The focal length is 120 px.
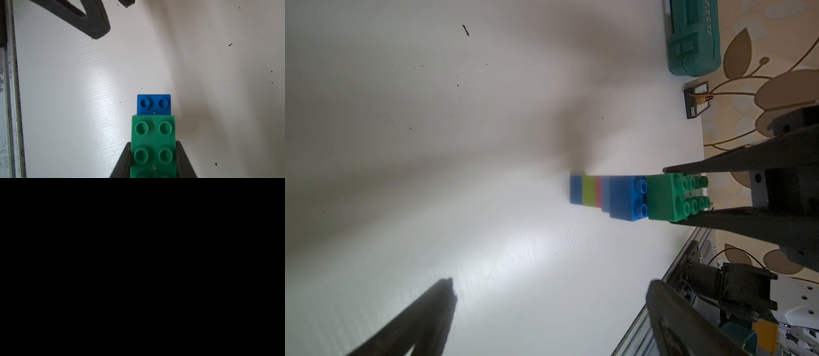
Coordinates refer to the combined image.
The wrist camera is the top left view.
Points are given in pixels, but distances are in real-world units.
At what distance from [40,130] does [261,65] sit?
1.320 ft

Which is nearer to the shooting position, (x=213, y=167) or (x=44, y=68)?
(x=213, y=167)

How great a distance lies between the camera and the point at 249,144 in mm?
179

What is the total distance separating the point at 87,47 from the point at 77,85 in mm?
69

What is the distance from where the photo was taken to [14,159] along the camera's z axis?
22.8cm

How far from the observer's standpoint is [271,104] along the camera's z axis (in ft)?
0.59

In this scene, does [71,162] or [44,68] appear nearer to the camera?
[71,162]

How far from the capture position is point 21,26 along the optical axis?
25.2 centimetres

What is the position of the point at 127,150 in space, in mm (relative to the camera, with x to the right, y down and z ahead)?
(-10, 40, 86)

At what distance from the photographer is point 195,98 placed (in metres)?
0.20

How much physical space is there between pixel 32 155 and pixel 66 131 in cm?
7.1

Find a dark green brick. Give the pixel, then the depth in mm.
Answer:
(153, 154), 78 mm

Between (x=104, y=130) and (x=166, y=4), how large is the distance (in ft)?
0.80

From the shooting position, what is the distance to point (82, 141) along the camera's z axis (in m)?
0.21

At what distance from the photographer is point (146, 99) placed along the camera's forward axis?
93mm

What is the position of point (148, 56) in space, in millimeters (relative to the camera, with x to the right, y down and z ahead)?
(12, -56, 211)

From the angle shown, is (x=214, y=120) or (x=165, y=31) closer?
(x=214, y=120)

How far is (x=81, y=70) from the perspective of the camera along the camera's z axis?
0.23 metres

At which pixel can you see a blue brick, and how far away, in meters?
(153, 103), 0.094 meters
